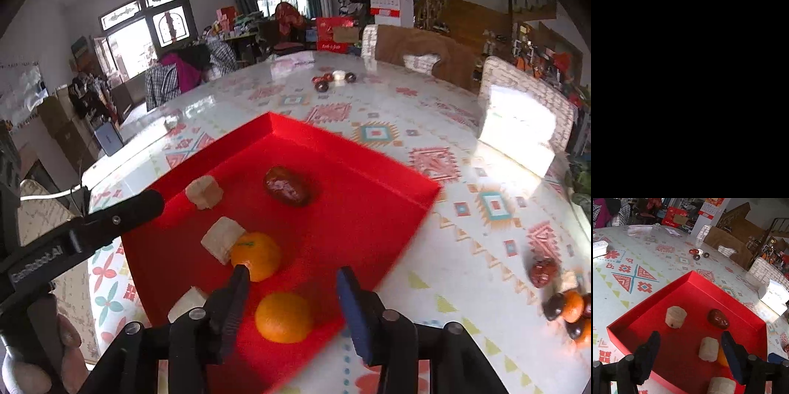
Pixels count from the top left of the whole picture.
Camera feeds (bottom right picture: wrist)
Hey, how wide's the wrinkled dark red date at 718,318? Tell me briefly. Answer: 29 mm or so.
